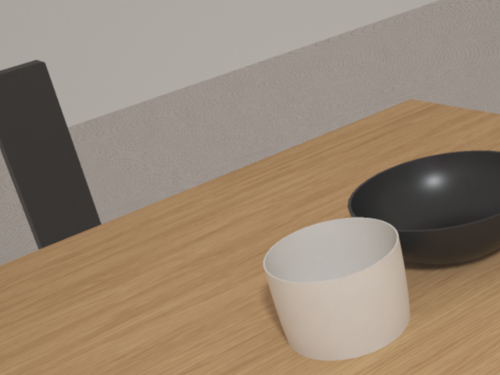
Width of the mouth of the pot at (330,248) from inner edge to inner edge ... 10.6 centimeters
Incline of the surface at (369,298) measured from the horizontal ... 89 degrees
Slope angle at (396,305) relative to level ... 87 degrees
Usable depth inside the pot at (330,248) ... 6.3 centimeters
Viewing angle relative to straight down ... 71 degrees
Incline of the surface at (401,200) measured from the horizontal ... 54 degrees
